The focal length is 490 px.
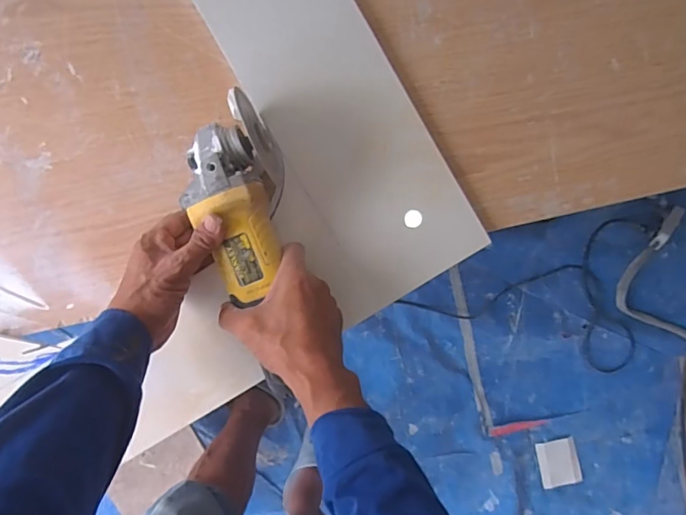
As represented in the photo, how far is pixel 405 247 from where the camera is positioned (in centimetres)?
54.2

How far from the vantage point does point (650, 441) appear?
4.087 feet

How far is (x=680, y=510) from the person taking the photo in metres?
1.27

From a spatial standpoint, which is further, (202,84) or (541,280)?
(541,280)

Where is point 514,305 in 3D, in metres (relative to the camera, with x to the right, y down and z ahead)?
(0.419, 0.118, 1.193)

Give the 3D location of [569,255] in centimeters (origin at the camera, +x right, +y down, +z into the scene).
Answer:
(56.3, -0.5, 121.1)

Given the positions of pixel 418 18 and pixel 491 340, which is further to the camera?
pixel 491 340

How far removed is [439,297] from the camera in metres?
1.17

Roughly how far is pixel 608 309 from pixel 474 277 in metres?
0.35

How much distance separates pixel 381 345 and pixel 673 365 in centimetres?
75.0

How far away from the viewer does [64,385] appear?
356mm

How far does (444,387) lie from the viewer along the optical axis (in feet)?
3.94

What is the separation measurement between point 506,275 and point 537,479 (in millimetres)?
526

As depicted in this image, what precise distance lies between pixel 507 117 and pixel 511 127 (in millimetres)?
12

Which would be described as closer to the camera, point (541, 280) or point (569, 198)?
point (569, 198)

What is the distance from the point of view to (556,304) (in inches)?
47.44

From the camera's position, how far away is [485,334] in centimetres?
118.8

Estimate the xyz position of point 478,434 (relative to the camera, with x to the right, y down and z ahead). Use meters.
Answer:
(0.334, 0.438, 1.204)

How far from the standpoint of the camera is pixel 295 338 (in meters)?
0.41

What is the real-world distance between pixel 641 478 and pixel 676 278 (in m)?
0.52

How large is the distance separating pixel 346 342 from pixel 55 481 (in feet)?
2.85
